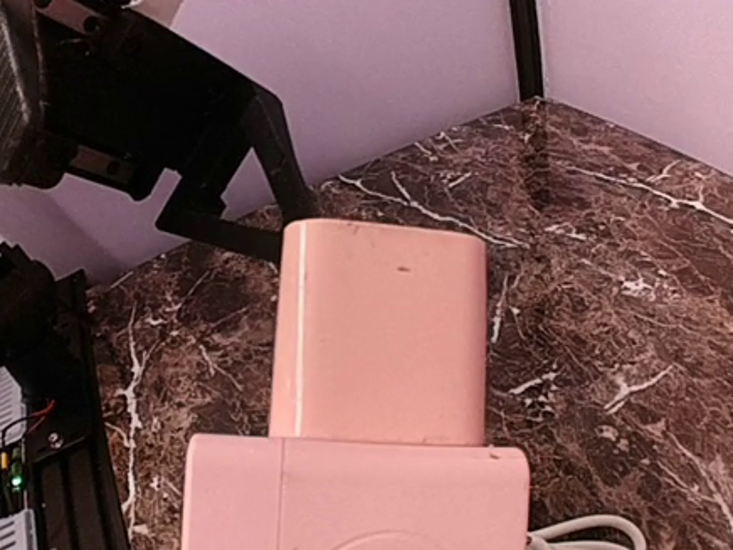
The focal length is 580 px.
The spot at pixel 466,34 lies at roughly 793 mm from the camera.
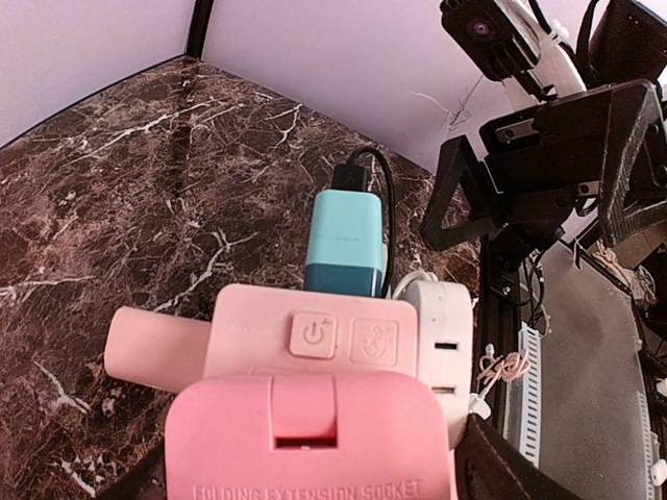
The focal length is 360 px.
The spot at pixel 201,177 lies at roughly 447 mm from the camera.
